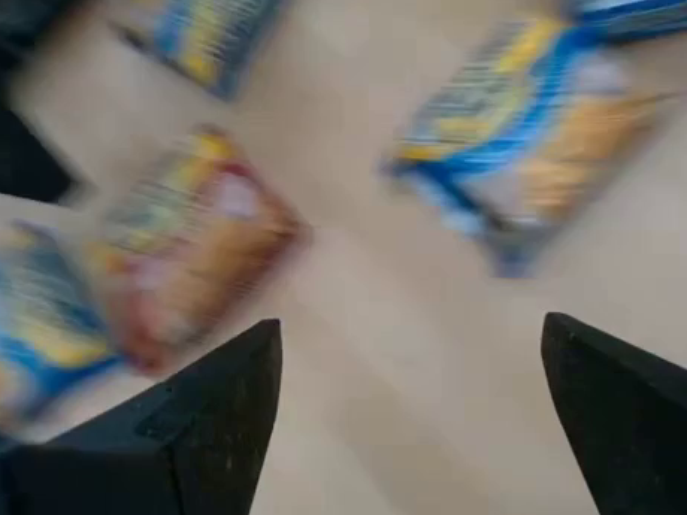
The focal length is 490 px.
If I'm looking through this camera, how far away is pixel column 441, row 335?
280 millimeters
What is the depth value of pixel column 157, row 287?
311 millimeters
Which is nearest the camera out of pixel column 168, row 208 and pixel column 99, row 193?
Pixel column 168, row 208
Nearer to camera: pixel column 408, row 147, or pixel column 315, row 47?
Pixel column 408, row 147
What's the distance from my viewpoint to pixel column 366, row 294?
299 millimeters
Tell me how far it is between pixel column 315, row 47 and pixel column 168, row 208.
154 millimeters
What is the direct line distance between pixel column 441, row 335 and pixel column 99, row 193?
285 millimeters
